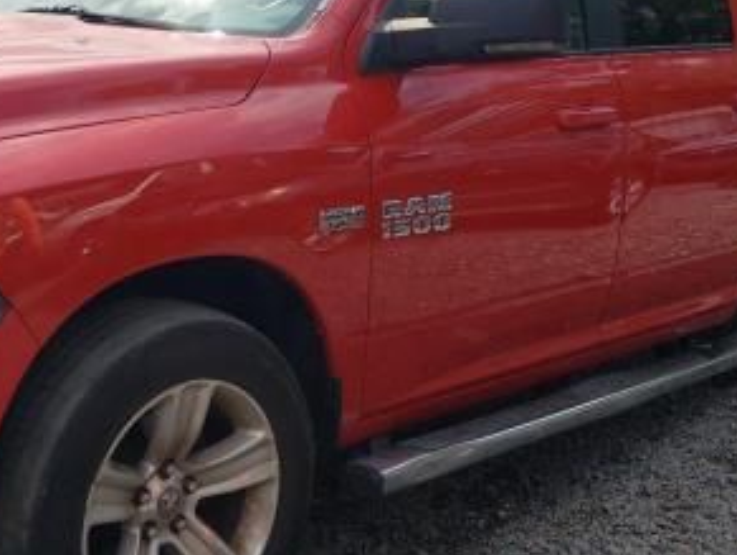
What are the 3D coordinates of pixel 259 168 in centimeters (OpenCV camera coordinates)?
(-24, -24, 275)

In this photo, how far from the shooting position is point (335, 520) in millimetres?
3739

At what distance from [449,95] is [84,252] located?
1192 mm

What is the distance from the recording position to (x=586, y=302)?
3904 millimetres

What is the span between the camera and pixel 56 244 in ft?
7.67

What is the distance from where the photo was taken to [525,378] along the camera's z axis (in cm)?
378

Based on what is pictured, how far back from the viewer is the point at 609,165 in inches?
150

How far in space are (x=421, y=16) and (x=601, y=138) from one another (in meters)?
0.76

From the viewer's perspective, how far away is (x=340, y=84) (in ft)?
9.80

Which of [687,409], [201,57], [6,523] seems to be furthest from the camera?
[687,409]

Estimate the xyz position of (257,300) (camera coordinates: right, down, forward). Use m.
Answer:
(-0.27, 0.05, 3.01)

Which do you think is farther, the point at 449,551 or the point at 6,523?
the point at 449,551

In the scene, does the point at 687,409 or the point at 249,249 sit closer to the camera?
the point at 249,249

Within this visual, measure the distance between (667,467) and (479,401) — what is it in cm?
97

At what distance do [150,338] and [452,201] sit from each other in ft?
3.35

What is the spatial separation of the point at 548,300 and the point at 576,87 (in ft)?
1.99

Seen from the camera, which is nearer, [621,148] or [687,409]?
[621,148]

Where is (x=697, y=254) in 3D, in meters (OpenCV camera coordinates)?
(1.09, -0.08, 4.43)

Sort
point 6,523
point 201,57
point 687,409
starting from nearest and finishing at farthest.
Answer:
point 6,523
point 201,57
point 687,409

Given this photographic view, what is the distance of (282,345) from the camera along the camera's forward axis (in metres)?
3.09

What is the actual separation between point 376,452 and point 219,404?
0.67m

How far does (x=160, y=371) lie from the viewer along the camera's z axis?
252cm

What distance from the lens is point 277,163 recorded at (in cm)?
278
